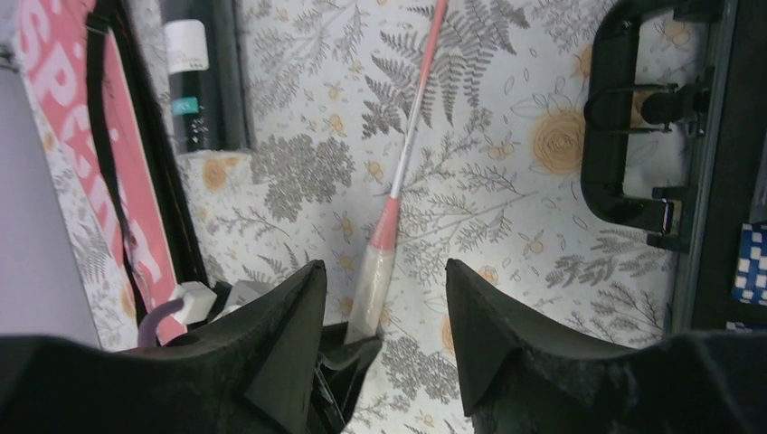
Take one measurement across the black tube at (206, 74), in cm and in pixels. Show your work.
True size: about 6.4 cm
Edge pixels: (169, 78), (240, 71)
Size in the image = sqrt((240 - 169)^2 + (78 - 71)^2) = 71 px
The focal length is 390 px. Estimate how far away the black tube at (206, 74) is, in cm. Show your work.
Depth = focal length * true size / size in the image = 390 * 6.4 / 71 = 35.2 cm
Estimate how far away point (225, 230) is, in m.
0.45
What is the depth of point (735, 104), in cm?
18.7
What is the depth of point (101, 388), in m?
0.04
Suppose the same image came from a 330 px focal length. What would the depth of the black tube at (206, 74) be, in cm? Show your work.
Depth = focal length * true size / size in the image = 330 * 6.4 / 71 = 29.7 cm
